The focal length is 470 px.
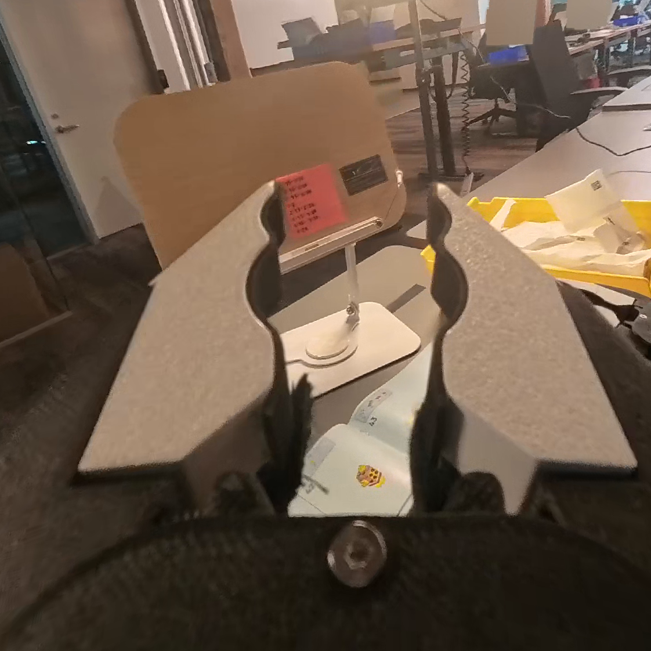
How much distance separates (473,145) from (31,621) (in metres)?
4.512

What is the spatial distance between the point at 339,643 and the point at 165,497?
0.028 meters

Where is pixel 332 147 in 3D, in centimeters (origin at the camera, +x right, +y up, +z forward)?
(1.2, 24.1, 58.2)

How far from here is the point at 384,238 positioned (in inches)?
97.55

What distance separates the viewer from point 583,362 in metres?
0.076

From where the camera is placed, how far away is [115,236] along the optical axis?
156.89 inches

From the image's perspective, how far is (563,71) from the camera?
205.6cm

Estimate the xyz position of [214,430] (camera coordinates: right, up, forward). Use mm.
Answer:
(-15, -13, 72)

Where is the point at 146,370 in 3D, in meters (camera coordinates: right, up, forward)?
(-0.028, -0.006, 0.081)

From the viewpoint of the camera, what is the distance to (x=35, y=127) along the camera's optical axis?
3.494 metres

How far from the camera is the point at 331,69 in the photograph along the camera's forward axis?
569mm

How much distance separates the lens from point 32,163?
11.829ft

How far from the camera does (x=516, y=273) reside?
0.093 m

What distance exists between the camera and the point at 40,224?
3789 mm
